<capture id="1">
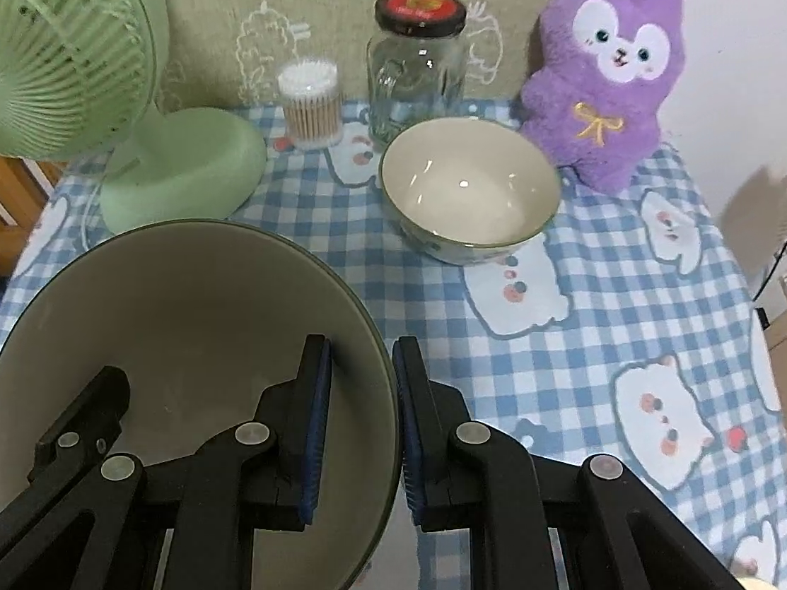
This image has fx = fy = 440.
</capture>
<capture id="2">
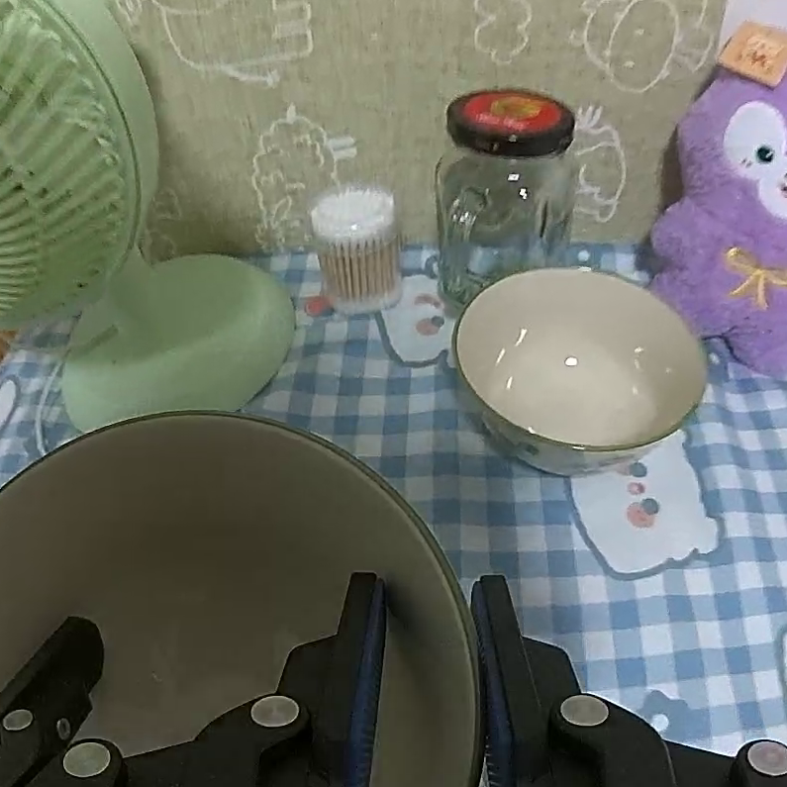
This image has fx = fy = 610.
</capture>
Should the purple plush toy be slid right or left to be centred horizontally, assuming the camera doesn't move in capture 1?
Left
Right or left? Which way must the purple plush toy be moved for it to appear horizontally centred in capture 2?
Left
